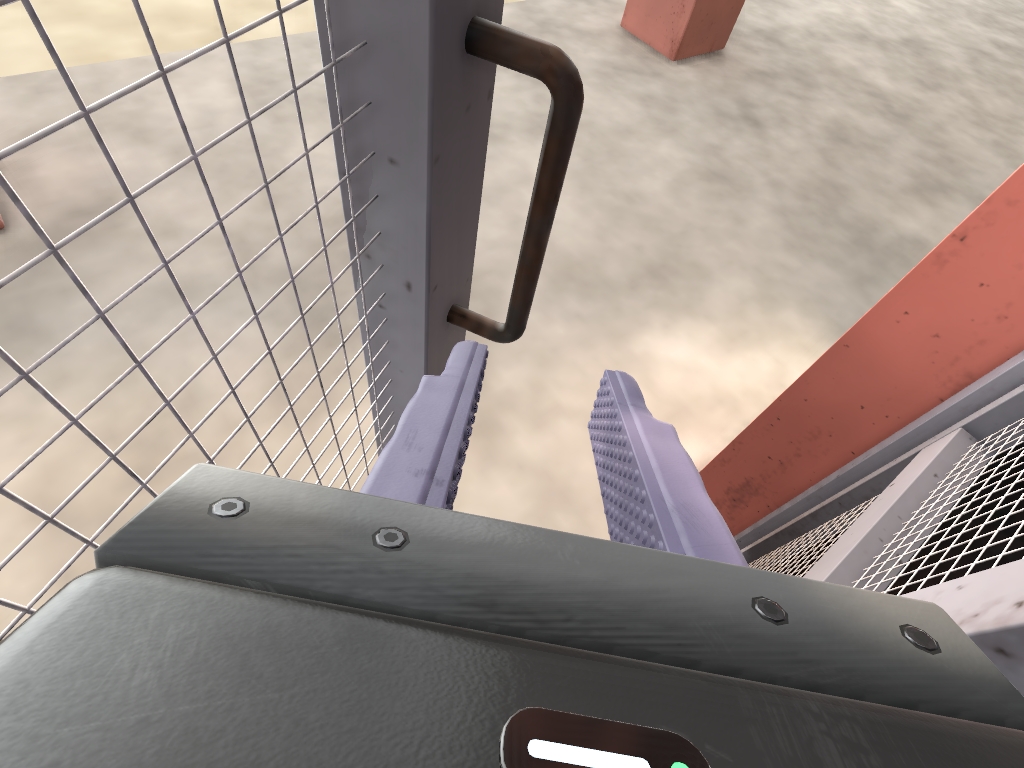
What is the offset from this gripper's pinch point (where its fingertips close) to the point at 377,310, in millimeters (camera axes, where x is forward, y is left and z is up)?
(102, 83, 42)

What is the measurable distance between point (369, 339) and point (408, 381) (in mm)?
59

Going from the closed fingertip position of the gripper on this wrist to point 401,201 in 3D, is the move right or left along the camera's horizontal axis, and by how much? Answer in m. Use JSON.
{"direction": "left", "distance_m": 0.056}

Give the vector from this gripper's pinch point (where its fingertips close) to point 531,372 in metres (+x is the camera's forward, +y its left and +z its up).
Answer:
(1.235, -0.043, 0.032)

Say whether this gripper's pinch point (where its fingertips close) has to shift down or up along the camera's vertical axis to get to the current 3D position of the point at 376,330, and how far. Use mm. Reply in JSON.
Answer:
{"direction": "up", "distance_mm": 30}

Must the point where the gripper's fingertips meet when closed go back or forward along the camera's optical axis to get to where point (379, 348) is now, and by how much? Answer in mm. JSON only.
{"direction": "forward", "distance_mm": 130}

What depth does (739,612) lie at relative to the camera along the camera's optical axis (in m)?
0.068

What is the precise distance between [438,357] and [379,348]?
3.6 centimetres

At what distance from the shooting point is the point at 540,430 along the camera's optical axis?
1.323 metres

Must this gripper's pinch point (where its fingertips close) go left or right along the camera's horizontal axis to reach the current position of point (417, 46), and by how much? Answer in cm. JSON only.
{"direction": "left", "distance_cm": 4.0}

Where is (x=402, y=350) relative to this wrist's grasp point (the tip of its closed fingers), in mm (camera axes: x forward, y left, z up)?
(122, 74, 21)

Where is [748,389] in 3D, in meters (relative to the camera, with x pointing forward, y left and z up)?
(1.499, -0.676, -0.016)

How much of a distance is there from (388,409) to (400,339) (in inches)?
3.48

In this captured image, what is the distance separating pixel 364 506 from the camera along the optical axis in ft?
0.236

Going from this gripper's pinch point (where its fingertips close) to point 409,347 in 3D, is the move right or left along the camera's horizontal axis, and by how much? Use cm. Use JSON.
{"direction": "left", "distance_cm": 6.9}

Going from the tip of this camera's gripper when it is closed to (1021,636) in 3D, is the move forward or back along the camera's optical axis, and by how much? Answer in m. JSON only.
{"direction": "forward", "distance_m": 0.039}

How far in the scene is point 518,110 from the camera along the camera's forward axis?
2156 millimetres

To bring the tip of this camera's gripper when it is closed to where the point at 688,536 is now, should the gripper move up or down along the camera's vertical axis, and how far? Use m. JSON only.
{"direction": "down", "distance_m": 0.027}

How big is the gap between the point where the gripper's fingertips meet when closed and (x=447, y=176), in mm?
103

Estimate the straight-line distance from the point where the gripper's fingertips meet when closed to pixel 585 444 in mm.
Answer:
1157
